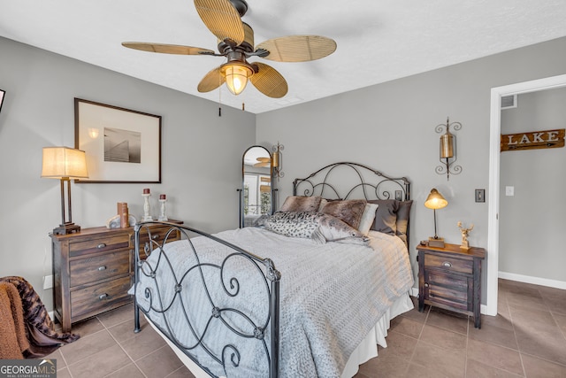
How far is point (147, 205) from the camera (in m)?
2.98
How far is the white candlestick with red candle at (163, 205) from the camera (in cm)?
312.1
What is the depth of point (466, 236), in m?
2.50
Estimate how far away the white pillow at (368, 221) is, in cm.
278.3
